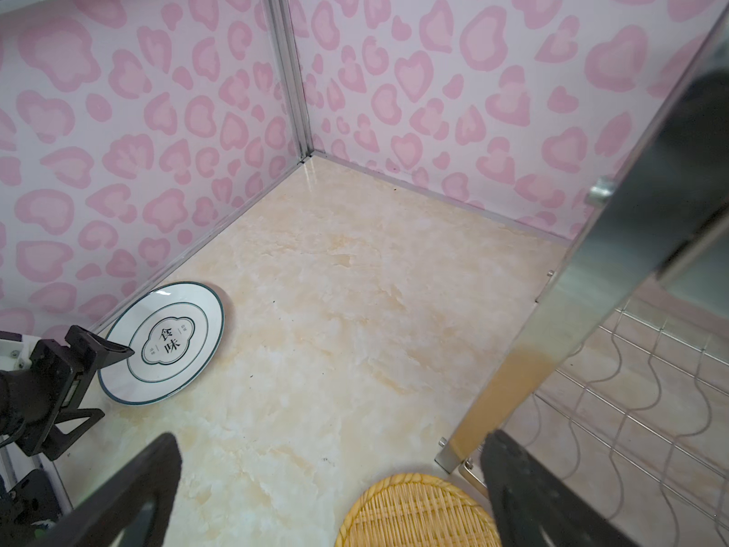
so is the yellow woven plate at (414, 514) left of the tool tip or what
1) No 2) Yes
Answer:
1)
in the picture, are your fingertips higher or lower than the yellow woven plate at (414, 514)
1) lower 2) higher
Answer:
2)
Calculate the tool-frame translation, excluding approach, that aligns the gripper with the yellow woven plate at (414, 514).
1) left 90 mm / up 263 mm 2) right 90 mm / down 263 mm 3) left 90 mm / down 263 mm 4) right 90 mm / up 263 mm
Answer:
2)
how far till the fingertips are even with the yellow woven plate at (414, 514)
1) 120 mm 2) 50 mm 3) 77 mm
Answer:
1)
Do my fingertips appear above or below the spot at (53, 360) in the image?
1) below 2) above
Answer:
1)
